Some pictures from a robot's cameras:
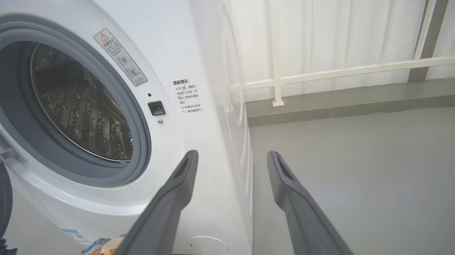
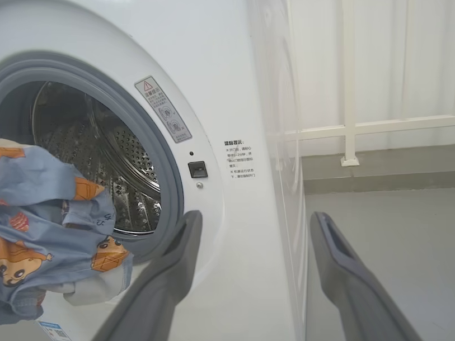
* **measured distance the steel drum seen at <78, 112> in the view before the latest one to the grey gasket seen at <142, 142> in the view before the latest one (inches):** 16.1
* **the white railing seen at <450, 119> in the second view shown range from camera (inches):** 35.5
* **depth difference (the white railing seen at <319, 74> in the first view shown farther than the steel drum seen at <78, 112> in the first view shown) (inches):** 15.6
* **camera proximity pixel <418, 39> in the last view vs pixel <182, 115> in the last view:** pixel <182, 115> in the last view
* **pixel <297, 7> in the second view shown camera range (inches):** 35.3
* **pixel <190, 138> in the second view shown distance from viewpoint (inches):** 12.9
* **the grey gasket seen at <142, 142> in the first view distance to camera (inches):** 11.6
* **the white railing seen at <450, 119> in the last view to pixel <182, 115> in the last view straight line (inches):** 40.4
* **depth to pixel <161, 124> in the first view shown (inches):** 10.8
